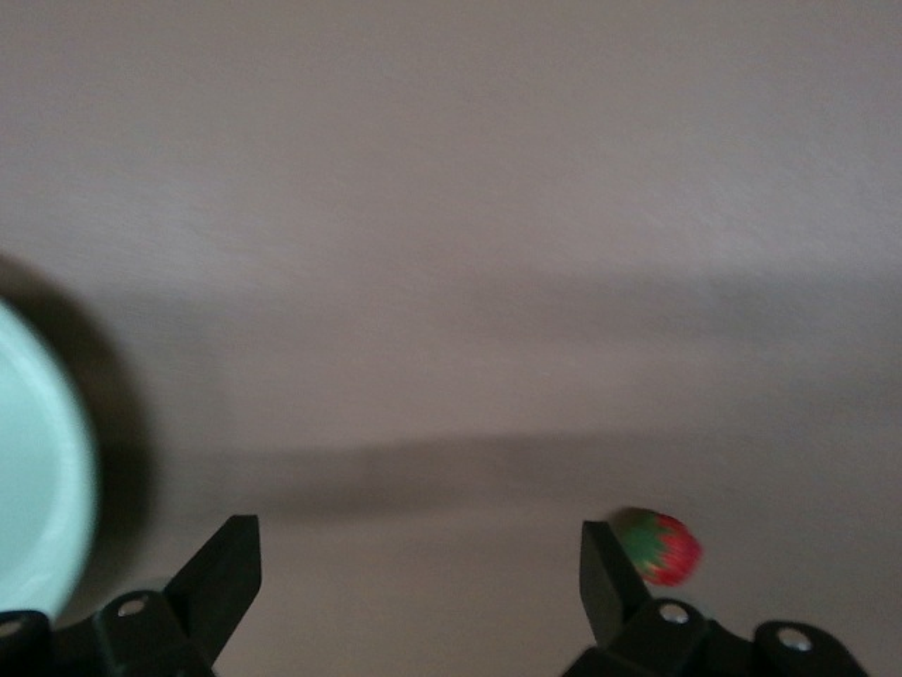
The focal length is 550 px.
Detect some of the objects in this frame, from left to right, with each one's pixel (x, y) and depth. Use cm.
light blue plate: [48, 467]; 23.7 cm
red strawberry: [661, 547]; 23.7 cm

